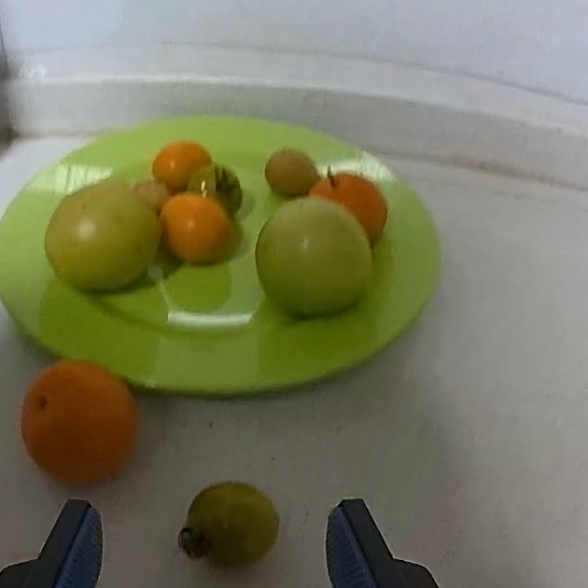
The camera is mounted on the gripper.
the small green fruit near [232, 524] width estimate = 1.1 inches.
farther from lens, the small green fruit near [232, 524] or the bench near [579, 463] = The bench.
